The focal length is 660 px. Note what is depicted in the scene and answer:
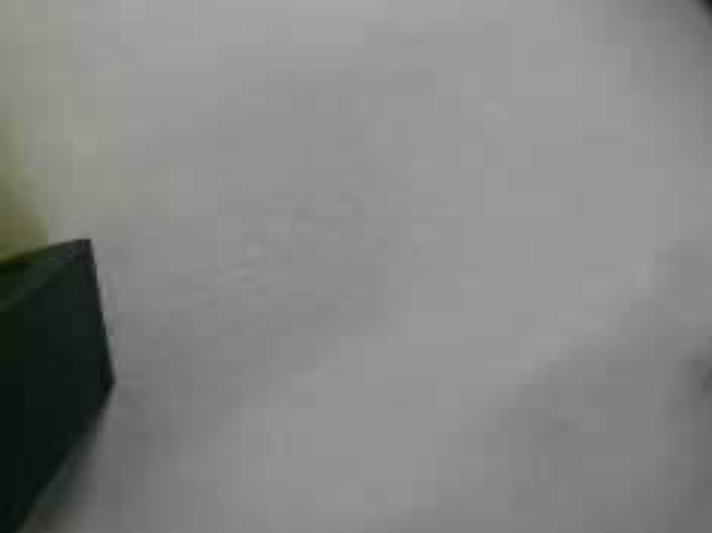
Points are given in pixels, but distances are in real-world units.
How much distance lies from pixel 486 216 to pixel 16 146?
0.081 meters

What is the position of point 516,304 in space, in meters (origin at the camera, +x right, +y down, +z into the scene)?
(0.025, 0.006, 0.102)

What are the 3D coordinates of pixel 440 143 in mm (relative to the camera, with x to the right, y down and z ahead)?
(15, -21, 115)

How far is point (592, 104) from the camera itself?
0.391 feet

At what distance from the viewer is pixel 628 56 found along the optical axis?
124mm

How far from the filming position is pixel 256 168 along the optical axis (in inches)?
4.45

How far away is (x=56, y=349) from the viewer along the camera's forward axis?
7.7 centimetres

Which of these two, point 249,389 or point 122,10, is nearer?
point 249,389

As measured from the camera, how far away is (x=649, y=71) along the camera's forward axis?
4.83 inches

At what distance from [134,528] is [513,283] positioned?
0.066 meters

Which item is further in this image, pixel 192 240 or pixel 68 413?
pixel 192 240

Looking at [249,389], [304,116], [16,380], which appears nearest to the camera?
[16,380]

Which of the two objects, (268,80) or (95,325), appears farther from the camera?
(268,80)

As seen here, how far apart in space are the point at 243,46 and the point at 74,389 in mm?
72

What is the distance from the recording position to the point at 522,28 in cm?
12.7

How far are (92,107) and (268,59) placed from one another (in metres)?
0.032

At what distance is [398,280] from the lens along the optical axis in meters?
0.104

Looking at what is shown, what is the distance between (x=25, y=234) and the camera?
88mm

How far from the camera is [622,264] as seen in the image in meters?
0.105

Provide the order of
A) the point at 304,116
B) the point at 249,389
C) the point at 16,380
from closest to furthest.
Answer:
the point at 16,380, the point at 249,389, the point at 304,116

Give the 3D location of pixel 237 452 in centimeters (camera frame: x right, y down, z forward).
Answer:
(-1.7, 2.6, 9.2)

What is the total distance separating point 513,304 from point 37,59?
0.096 meters

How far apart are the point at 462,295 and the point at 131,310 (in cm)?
5.1
